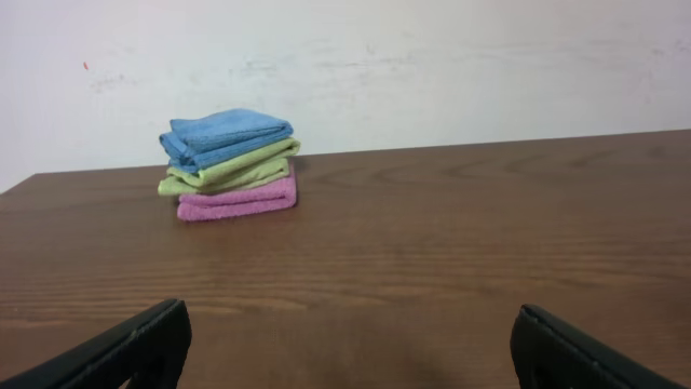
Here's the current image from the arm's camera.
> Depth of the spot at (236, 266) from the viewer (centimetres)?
38.1 cm
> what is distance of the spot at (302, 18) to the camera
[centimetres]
57.5 cm
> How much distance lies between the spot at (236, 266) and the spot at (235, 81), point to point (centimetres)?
37.0 cm
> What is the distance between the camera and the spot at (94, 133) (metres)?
0.643 m
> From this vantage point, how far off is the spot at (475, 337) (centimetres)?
28.3 cm
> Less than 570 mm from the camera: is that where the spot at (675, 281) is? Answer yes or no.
Yes
